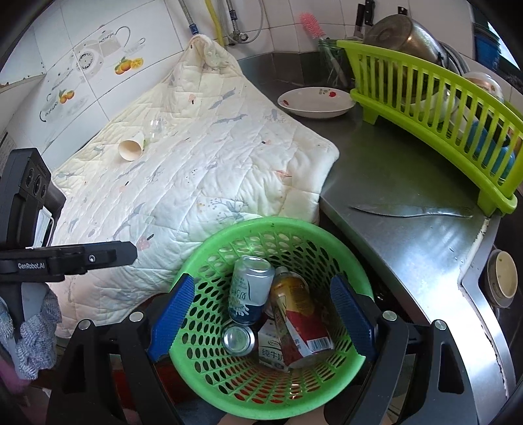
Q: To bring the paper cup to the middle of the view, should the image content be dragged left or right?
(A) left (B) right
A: B
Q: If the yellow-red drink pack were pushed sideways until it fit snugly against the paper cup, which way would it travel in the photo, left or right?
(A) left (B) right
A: A
